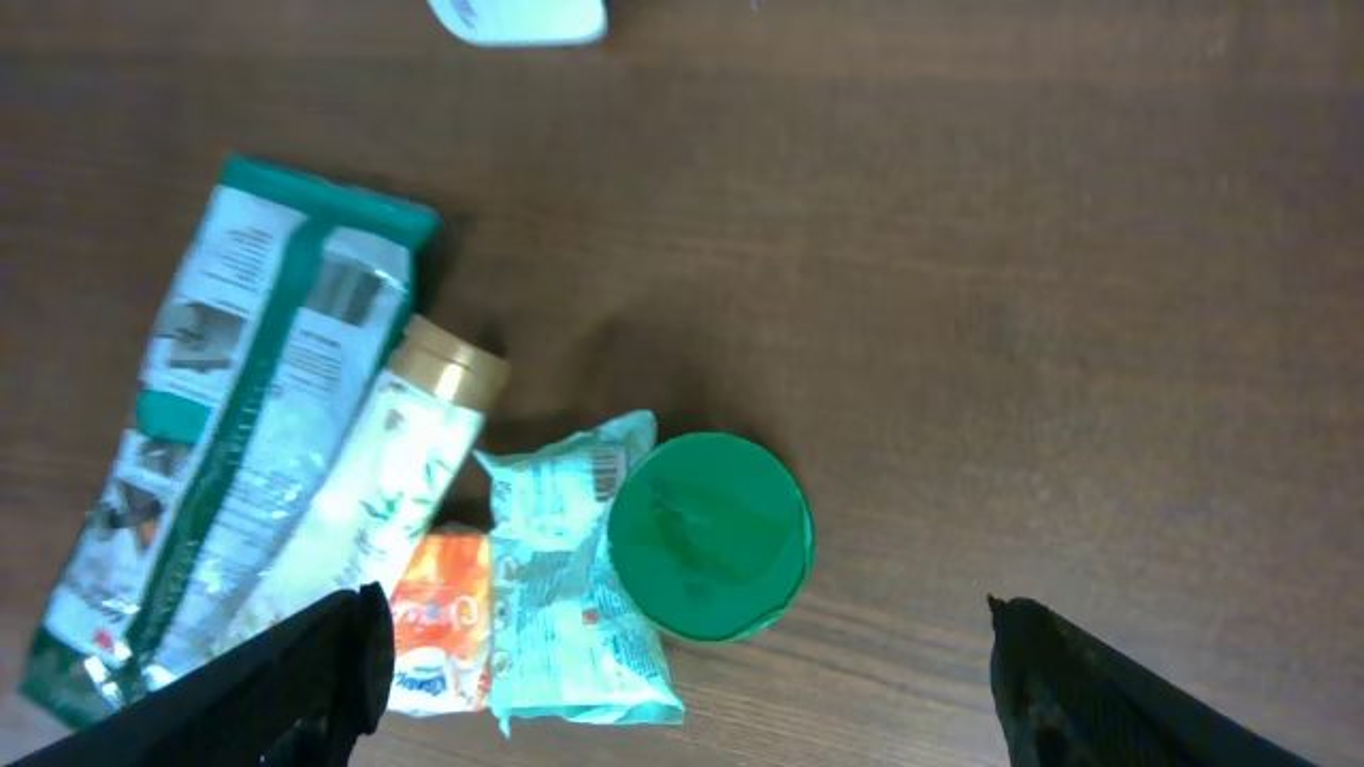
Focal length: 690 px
<question>How wide does the green lid measure?
1) 12.0 inches
2) 4.2 inches
3) 2.5 inches
4) 7.1 inches</question>
<answer>3)</answer>
<question>How far away does the green lid sit from the point where this was shot?
1) 6.1 inches
2) 8.7 inches</question>
<answer>2)</answer>
